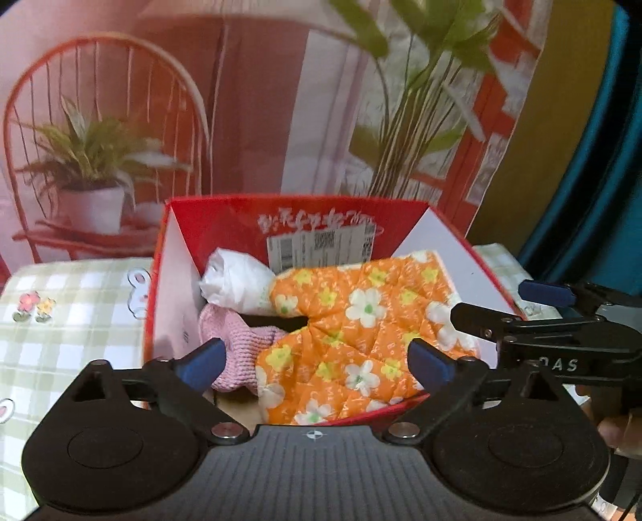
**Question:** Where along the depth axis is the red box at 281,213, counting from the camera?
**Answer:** 0.300m.

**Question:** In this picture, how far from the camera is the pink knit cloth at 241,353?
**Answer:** 0.233m.

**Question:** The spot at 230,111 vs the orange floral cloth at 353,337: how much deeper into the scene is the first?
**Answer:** 0.106m.

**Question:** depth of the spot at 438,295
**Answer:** 0.256m.

